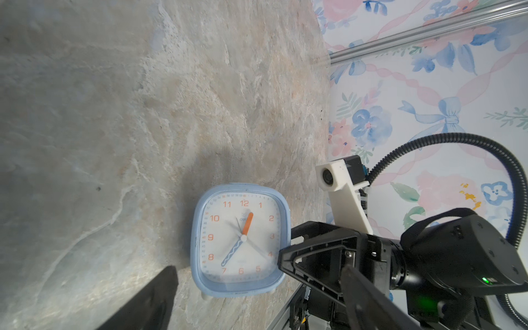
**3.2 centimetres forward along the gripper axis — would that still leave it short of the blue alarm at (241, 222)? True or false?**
true

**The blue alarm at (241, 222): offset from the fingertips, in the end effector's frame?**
Shift 0.7 inches to the left, 1.2 inches down and 2.7 inches forward.

